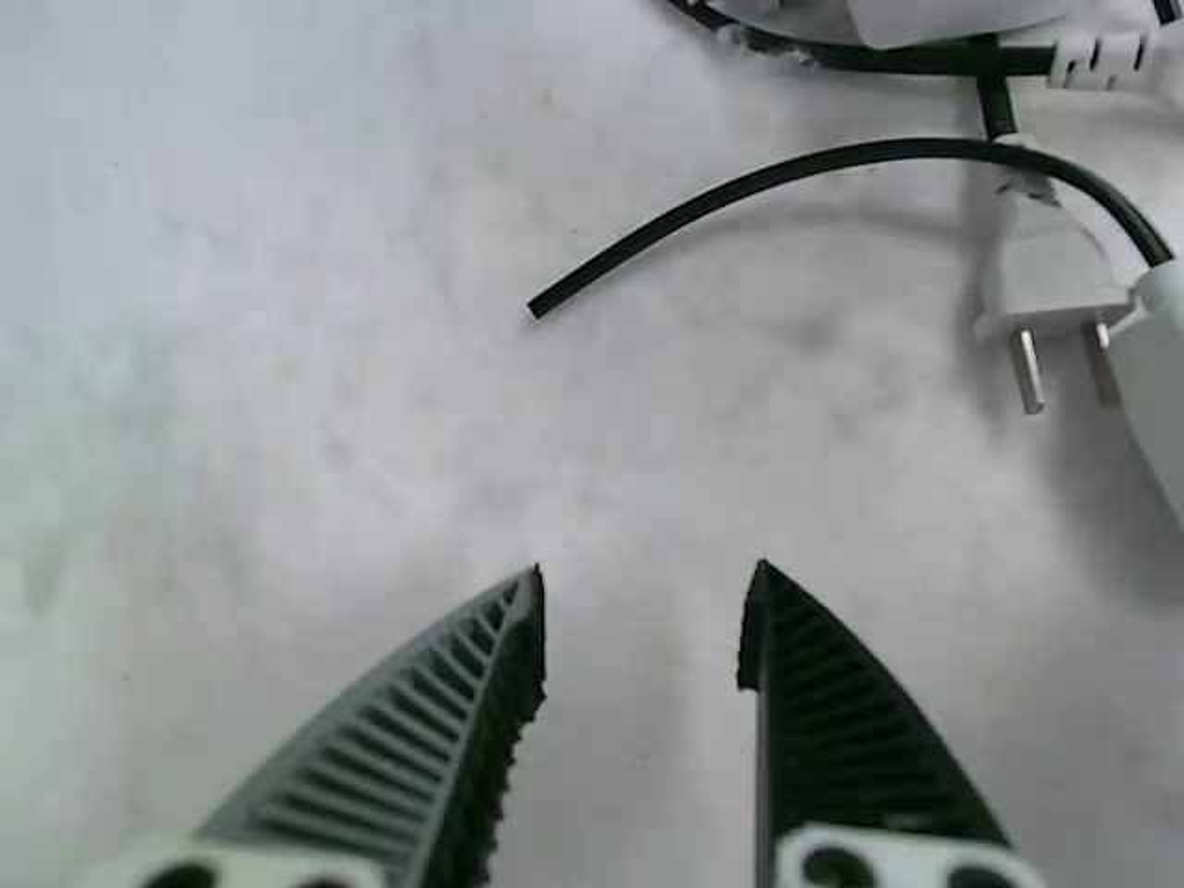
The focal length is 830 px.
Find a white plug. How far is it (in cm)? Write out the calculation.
Pixel: (1046, 282)
Opposite edges: (975, 324), (1098, 244)
Size in pixels = sqrt((1098 - 975)^2 + (324 - 244)^2) = 147 px
True size: about 2.5 cm
Distance = focal length * true size / size in pixels = 830 * 2.5 / 147 = 14.1 cm
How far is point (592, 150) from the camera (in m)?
0.175
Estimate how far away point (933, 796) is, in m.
0.083
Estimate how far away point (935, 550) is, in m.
0.142
